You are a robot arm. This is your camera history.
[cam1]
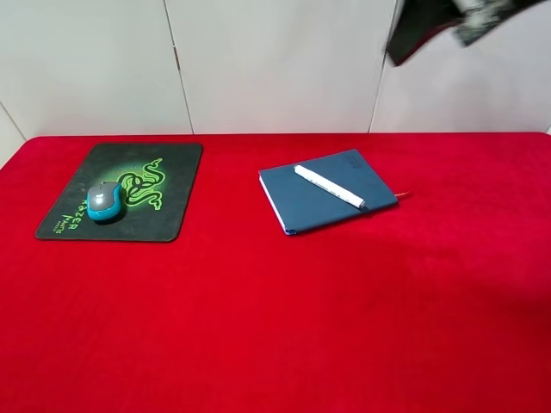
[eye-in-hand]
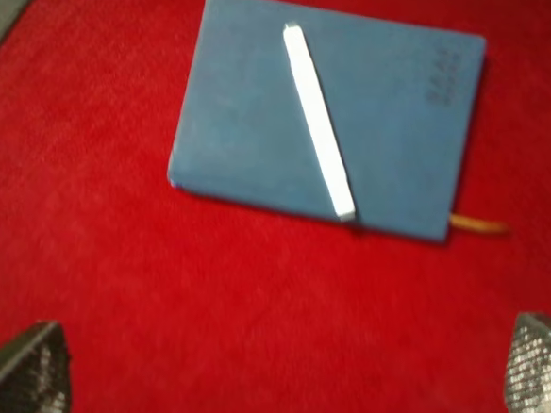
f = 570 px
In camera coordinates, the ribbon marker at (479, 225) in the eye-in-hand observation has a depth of 17 inches.
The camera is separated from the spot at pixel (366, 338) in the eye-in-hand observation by 17 inches.
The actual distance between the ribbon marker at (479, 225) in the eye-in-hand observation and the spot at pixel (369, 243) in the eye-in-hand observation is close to 3 inches.
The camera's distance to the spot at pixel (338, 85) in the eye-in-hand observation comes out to 17 inches.
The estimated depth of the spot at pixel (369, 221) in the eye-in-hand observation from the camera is 17 inches.
